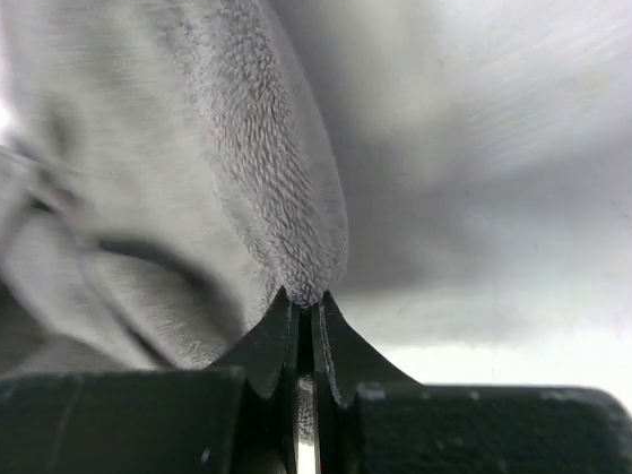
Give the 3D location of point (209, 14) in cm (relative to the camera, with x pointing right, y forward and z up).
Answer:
(-3.3, 13.6, 6.9)

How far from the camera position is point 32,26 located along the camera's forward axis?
0.648 feet

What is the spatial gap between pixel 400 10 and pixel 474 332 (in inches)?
4.57

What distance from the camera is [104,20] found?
0.573ft

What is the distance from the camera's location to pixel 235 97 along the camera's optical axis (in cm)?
13.6

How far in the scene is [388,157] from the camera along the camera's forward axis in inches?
5.82

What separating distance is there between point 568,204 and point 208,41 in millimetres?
118

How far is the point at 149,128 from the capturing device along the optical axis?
7.71 inches

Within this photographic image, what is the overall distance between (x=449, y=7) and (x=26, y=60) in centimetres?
20.4

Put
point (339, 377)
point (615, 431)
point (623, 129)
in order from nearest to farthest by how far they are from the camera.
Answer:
1. point (615, 431)
2. point (339, 377)
3. point (623, 129)

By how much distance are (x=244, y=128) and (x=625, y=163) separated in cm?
10.4

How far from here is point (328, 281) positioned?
133 mm

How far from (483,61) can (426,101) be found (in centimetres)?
1.9

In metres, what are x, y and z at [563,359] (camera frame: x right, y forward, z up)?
(0.087, 0.155, -0.043)

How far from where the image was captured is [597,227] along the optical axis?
0.410 feet

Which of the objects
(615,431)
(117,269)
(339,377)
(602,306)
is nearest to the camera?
(615,431)

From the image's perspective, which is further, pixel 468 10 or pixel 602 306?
pixel 602 306

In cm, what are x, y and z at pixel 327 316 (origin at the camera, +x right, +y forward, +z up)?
(0.3, 11.2, -2.0)

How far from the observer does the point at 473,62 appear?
11.8 centimetres

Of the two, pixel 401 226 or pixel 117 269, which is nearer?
pixel 401 226

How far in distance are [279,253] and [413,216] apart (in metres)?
0.052

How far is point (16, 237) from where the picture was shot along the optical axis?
265 mm

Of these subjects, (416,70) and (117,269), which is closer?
(416,70)
